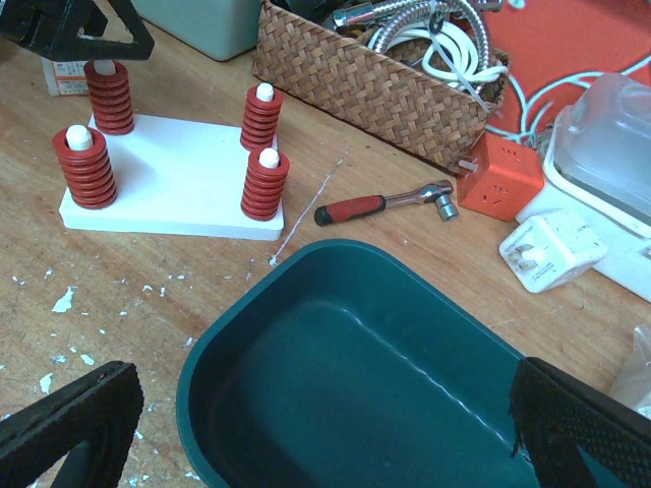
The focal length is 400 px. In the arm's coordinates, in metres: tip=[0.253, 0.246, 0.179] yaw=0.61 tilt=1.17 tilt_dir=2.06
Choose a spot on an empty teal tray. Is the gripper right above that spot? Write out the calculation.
Empty teal tray: at (233, 337)
Going straight down, the gripper lands at: (247, 480)
Error right in the picture ≈ -0.021 m
Error up in the picture ≈ 0.065 m
Picture right, in the arm's axes = (cos(yaw), sin(yaw)) = (cos(0.61), sin(0.61)) = (0.820, 0.573)
Picture up, in the arm's axes = (-sin(yaw), cos(yaw)) = (-0.573, 0.820)
Move = error right × picture right + error up × picture up = -0.021 × (0.820, 0.573) + 0.065 × (-0.573, 0.820) = (-0.054, 0.041) m
Goal = tip + move = (0.253, 0.246) + (-0.054, 0.041) = (0.199, 0.287) m
Distance to move = √((-0.054)² + 0.041²) = 0.068 m
Lined up (within 0.02 m)? 0.068 ≥ 0.02, so no
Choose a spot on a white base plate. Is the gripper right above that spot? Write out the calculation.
White base plate: at (174, 178)
Going straight down, the gripper lands at: (247, 480)
Error right in the picture ≈ -0.088 m
Error up in the picture ≈ 0.204 m
Picture right, in the arm's axes = (cos(yaw), sin(yaw)) = (cos(0.61), sin(0.61)) = (0.820, 0.573)
Picture up, in the arm's axes = (-sin(yaw), cos(yaw)) = (-0.573, 0.820)
Move = error right × picture right + error up × picture up = -0.088 × (0.820, 0.573) + 0.204 × (-0.573, 0.820) = (-0.189, 0.117) m
Goal = tip + move = (0.253, 0.246) + (-0.189, 0.117) = (0.064, 0.363) m
Distance to move = √((-0.189)² + 0.117²) = 0.222 m
Lined up (within 0.02 m)? 0.222 ≥ 0.02, so no
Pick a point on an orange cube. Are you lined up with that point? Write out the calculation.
Orange cube: at (493, 172)
Going straight down, the gripper lands at: (247, 480)
Error right in the picture ≈ 0.192 m
Error up in the picture ≈ 0.256 m
Picture right, in the arm's axes = (cos(yaw), sin(yaw)) = (cos(0.61), sin(0.61)) = (0.820, 0.573)
Picture up, in the arm's axes = (-sin(yaw), cos(yaw)) = (-0.573, 0.820)
Move = error right × picture right + error up × picture up = 0.192 × (0.820, 0.573) + 0.256 × (-0.573, 0.820) = (0.011, 0.320) m
Goal = tip + move = (0.253, 0.246) + (0.011, 0.320) = (0.264, 0.566) m
Distance to move = √(0.011² + 0.320²) = 0.320 m
Lined up (within 0.02 m)? 0.320 ≥ 0.02, so no
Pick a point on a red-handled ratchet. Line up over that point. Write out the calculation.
Red-handled ratchet: at (381, 205)
Going straight down, the gripper lands at: (247, 480)
Error right in the picture ≈ 0.091 m
Error up in the picture ≈ 0.219 m
Picture right, in the arm's axes = (cos(yaw), sin(yaw)) = (cos(0.61), sin(0.61)) = (0.820, 0.573)
Picture up, in the arm's axes = (-sin(yaw), cos(yaw)) = (-0.573, 0.820)
Move = error right × picture right + error up × picture up = 0.091 × (0.820, 0.573) + 0.219 × (-0.573, 0.820) = (-0.051, 0.232) m
Goal = tip + move = (0.253, 0.246) + (-0.051, 0.232) = (0.202, 0.478) m
Distance to move = √((-0.051)² + 0.232²) = 0.238 m
Already lined up (within 0.02 m)? 0.238 ≥ 0.02, so no
